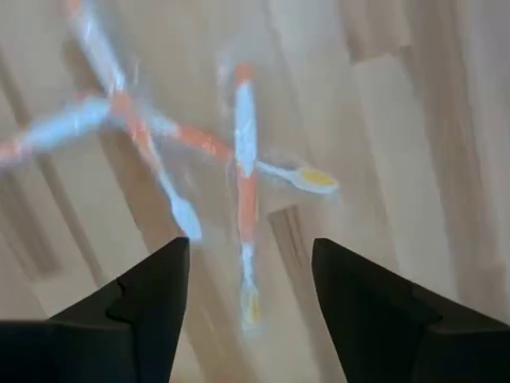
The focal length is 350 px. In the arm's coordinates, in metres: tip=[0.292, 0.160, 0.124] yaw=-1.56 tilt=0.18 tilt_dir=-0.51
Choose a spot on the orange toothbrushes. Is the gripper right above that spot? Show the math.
Orange toothbrushes: at (243, 197)
Spot straight below the gripper: (218, 179)
Error right in the picture ≈ 0.018 m
Error up in the picture ≈ -0.013 m
Picture right, in the arm's axes = (cos(yaw), sin(yaw)) = (cos(-1.56), sin(-1.56)) = (0.011, -1.000)
Picture up, in the arm's axes = (-sin(yaw), cos(yaw)) = (1.000, 0.011)
Move = error right · picture right + error up · picture up = 0.018 · (0.011, -1.000) + (-0.013) · (1.000, 0.011) = (-0.013, -0.018) m
Goal = tip + move = (0.292, 0.160) + (-0.013, -0.018) = (0.279, 0.142) m
Distance to move = √((-0.013)² + (-0.018)²) = 0.022 m
Lined up (within 0.02 m)? 0.022 ≥ 0.02, so no
